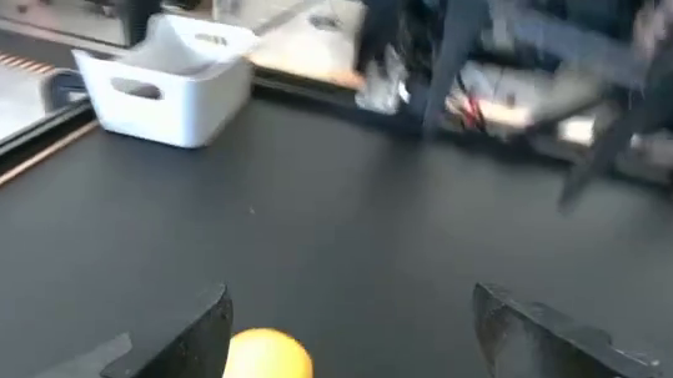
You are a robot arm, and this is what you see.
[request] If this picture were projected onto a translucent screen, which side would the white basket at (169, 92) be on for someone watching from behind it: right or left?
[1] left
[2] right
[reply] 2
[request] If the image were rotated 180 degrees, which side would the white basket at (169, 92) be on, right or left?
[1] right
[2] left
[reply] 1
